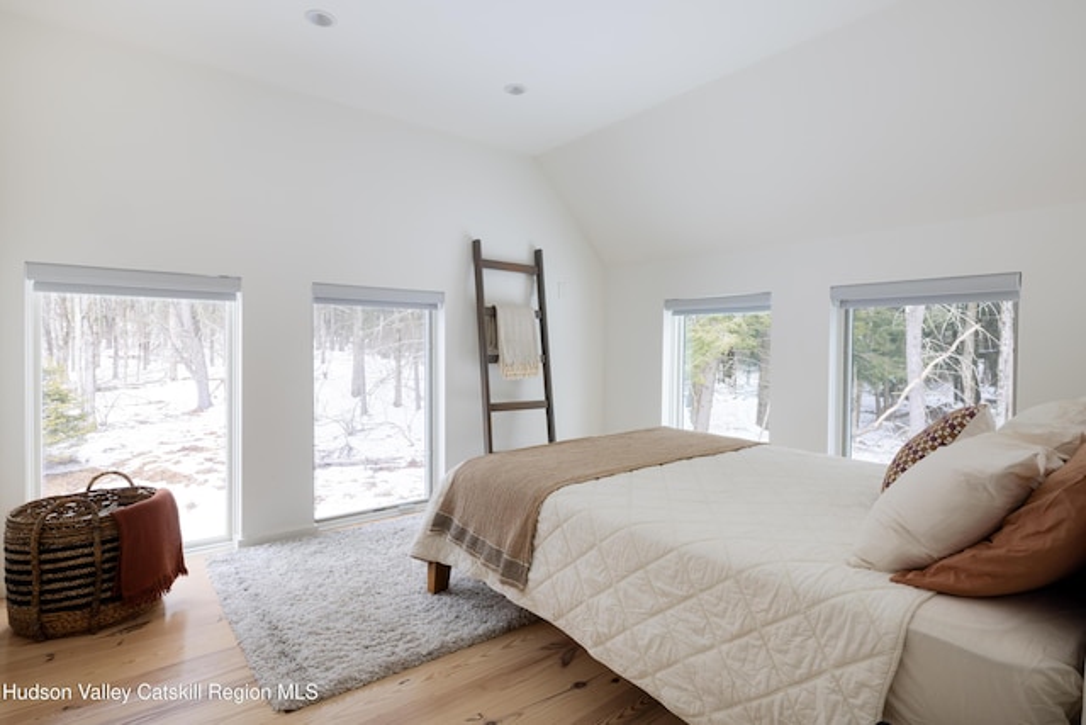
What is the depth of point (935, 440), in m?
1.75
